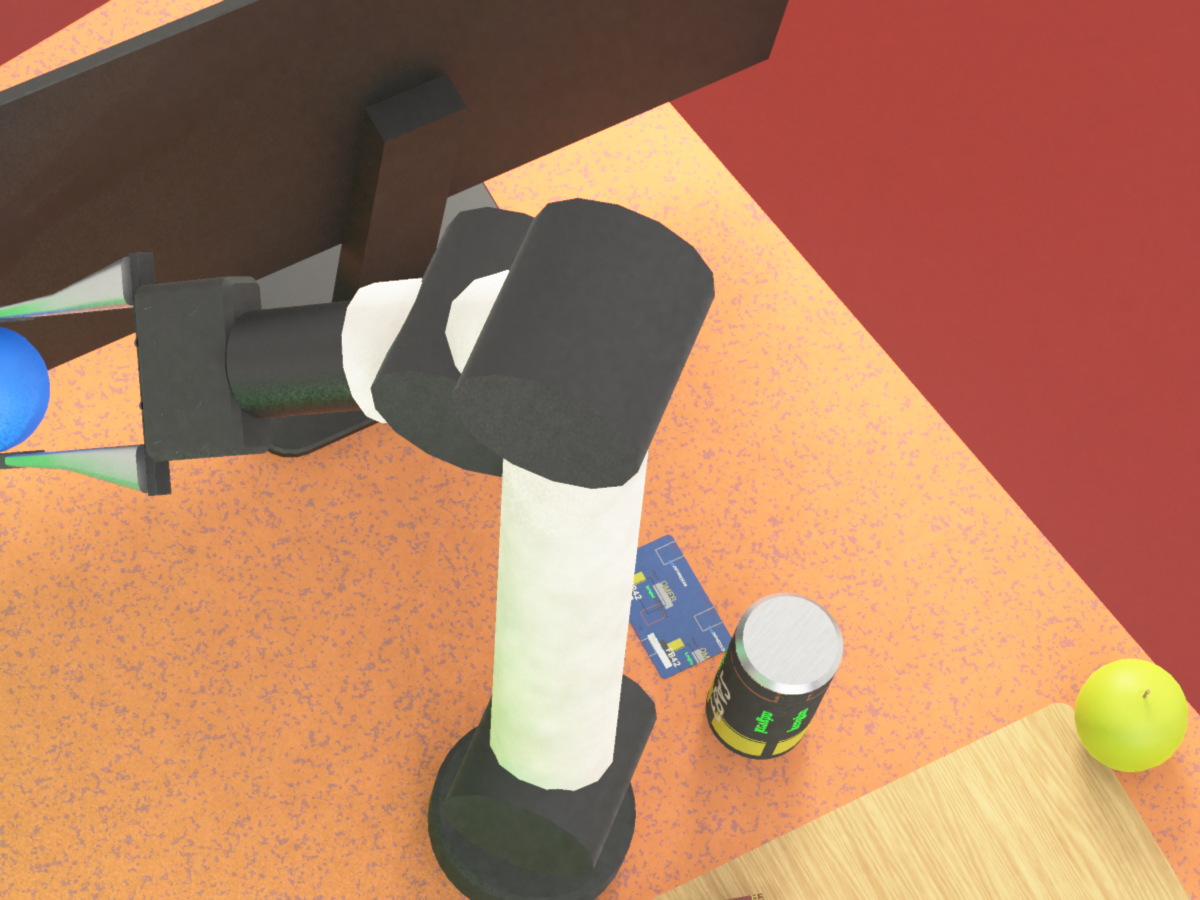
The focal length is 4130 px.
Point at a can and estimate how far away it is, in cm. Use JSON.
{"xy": [773, 676], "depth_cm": 247.8}
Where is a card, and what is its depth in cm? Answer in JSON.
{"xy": [673, 610], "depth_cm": 262.0}
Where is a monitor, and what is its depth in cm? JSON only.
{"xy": [321, 142], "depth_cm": 243.6}
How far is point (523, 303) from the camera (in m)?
1.95
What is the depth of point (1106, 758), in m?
2.58
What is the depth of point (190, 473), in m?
2.62
